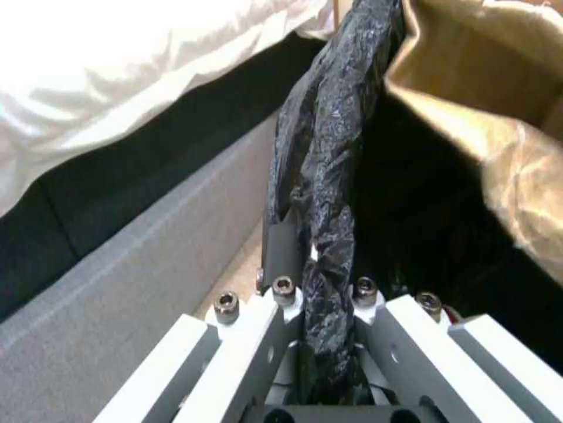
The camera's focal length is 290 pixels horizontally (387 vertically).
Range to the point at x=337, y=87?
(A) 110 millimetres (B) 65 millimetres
(A)
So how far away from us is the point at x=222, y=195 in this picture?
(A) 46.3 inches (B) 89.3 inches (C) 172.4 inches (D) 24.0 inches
(D)
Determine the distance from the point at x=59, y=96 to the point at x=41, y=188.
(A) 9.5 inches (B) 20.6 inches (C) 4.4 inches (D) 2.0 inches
(C)
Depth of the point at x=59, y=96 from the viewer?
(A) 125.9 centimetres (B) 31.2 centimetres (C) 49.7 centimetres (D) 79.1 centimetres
(B)
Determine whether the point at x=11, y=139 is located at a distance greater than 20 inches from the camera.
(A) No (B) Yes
(A)
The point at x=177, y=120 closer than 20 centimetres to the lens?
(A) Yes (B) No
(B)
